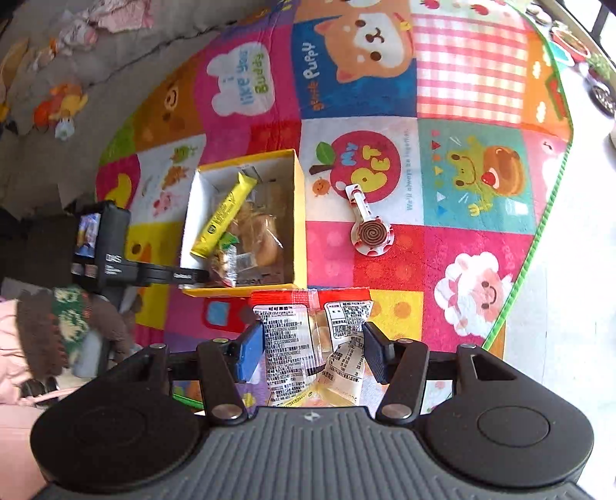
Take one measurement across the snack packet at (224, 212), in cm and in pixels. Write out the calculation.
Real size ≈ 13.5 cm
Endpoints: (197, 255), (248, 176)
Apparent size = √((248 − 197)² + (255 − 176)²) = 94 px
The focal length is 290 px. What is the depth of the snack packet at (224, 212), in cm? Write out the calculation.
Distance from the camera = focal length × real size ÷ apparent size = 290 × 13.5 ÷ 94 = 41.6 cm
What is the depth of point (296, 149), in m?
0.462
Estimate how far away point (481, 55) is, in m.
0.303
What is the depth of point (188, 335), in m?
0.416
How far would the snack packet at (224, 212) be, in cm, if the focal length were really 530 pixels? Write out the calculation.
Distance from the camera = focal length × real size ÷ apparent size = 530 × 13.5 ÷ 94 = 76.1 cm
